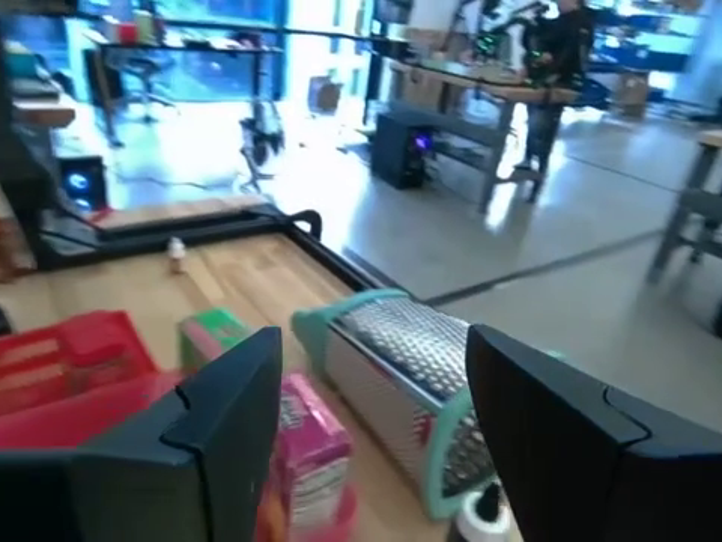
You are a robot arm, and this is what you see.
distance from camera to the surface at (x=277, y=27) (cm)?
~461.5 centimetres.

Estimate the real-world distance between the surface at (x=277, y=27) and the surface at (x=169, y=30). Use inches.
~42.3 inches.

